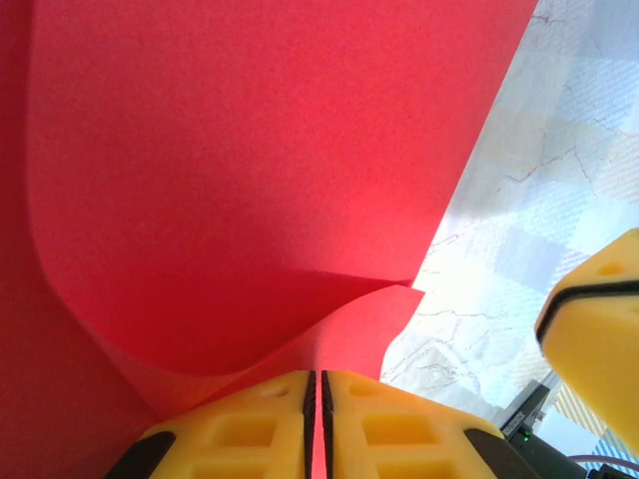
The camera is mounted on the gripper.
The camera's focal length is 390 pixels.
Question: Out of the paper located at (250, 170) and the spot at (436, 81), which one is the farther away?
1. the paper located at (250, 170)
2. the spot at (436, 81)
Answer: 2. the spot at (436, 81)

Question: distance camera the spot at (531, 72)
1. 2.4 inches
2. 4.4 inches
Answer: 2. 4.4 inches

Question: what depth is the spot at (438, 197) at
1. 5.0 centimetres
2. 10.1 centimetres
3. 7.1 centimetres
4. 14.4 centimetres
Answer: 2. 10.1 centimetres

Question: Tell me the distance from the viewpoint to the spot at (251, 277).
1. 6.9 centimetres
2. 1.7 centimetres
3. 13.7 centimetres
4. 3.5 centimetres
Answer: 1. 6.9 centimetres

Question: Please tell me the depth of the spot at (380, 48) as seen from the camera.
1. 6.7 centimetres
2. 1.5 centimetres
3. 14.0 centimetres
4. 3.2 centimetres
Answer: 1. 6.7 centimetres

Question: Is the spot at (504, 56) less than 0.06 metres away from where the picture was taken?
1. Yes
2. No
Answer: 2. No

